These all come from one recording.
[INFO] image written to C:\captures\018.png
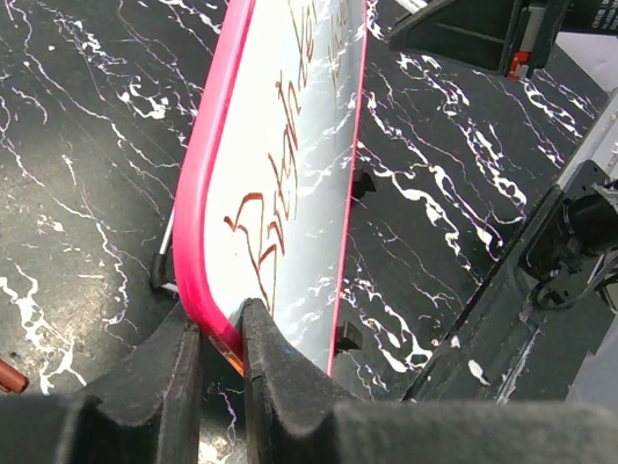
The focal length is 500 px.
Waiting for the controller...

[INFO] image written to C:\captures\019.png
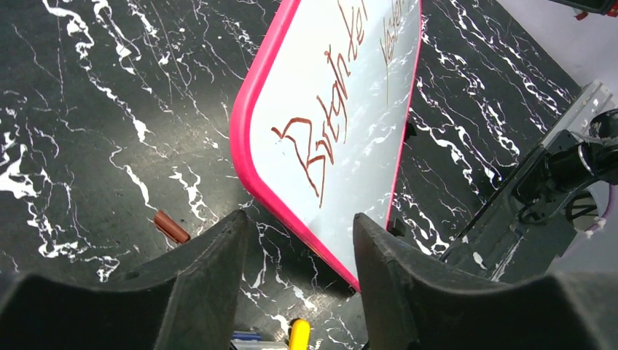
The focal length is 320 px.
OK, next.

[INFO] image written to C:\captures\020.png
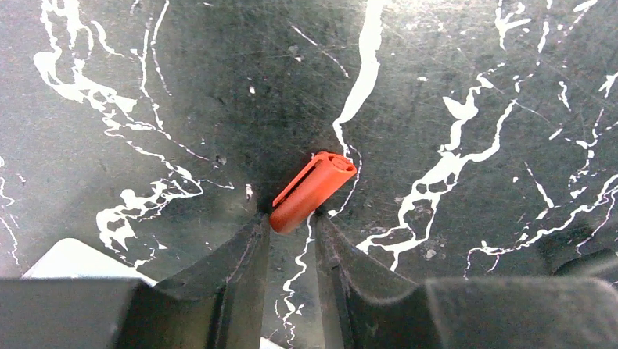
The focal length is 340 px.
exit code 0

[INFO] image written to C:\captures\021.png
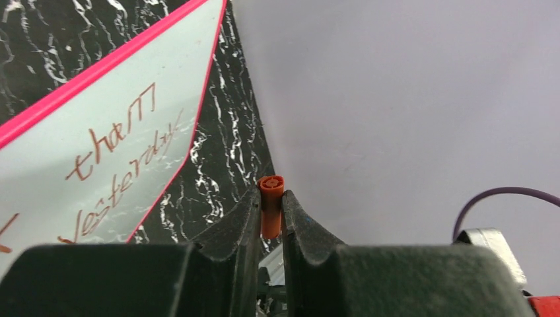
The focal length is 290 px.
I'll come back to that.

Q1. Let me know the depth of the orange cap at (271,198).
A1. 13.8 cm

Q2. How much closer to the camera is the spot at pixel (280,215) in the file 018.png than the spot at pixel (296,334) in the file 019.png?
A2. 13.2 cm

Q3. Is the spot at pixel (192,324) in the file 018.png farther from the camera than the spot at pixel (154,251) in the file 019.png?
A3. No

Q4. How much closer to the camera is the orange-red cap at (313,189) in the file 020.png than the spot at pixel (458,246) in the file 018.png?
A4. 38.3 cm

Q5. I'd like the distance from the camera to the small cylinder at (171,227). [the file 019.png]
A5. 32.0 cm

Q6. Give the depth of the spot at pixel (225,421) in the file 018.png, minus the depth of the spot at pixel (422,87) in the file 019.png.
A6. -15.0 cm

